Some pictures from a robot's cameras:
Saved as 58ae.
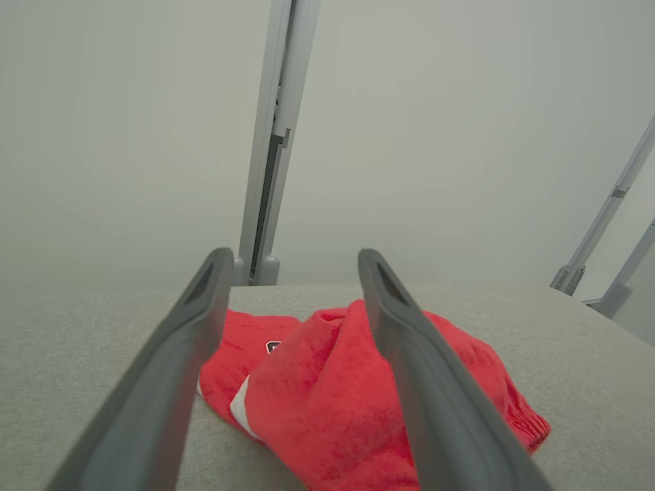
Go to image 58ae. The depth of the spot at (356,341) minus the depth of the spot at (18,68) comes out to -8.0 in.
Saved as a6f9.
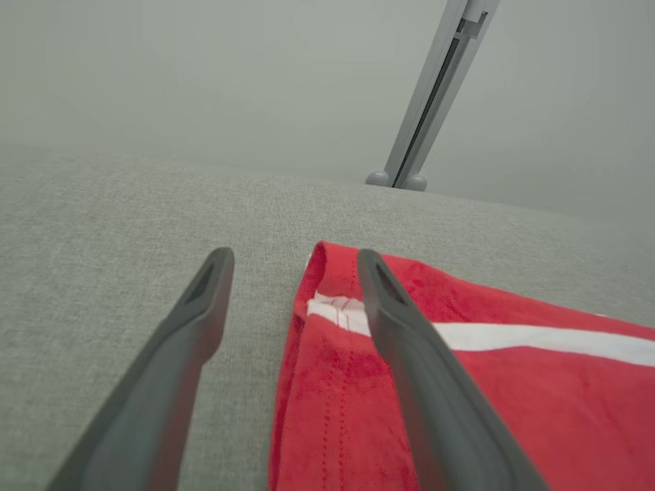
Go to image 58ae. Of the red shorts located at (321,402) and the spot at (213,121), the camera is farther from the spot at (213,121).
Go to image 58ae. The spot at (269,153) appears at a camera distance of 23.4 in.
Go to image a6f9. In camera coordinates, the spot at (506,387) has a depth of 5.2 in.
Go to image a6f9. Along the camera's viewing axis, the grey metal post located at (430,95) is 21.3 in out.
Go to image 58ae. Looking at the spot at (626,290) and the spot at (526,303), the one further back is the spot at (626,290).
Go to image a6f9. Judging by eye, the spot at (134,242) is 6.8 in from the camera.
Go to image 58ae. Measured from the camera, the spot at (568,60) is 28.4 in away.
